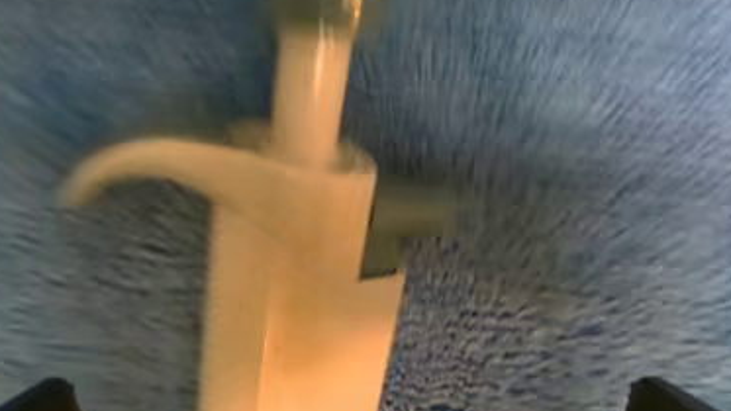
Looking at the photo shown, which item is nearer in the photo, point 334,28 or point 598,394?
point 334,28

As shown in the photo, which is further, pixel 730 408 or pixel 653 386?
pixel 730 408

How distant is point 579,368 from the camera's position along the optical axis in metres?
0.12

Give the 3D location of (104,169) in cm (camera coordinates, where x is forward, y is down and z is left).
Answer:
(10.7, -0.6, 4.5)

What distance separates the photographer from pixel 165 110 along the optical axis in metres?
0.10

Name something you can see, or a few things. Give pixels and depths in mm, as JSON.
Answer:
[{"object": "blue cloth", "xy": [702, 182], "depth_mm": 103}]

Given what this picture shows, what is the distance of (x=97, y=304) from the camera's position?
11.7cm

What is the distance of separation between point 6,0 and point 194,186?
44 millimetres

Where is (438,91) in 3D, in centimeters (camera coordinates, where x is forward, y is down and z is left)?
(10.1, -1.8, -1.1)

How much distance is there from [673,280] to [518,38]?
0.05 meters

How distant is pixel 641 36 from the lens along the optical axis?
9.6 cm

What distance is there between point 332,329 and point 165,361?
0.119 feet

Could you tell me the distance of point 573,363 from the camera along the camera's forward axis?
0.12 metres

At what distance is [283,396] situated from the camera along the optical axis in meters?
0.11

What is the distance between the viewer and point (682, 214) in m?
0.10

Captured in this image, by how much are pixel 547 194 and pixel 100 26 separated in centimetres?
7.8

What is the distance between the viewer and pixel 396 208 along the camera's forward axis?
4.23 inches
